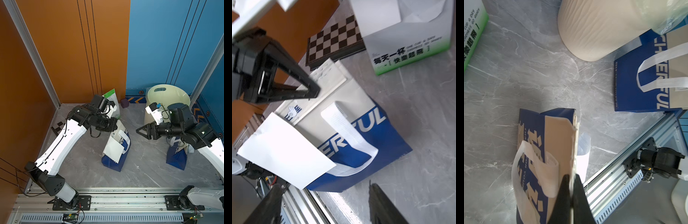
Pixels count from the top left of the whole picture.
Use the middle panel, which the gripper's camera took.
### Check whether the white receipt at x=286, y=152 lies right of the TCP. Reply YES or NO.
NO

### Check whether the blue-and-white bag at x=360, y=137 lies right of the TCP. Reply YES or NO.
YES

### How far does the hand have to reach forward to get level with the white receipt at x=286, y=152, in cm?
12.5

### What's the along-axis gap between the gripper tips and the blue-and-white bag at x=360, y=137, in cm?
13.0

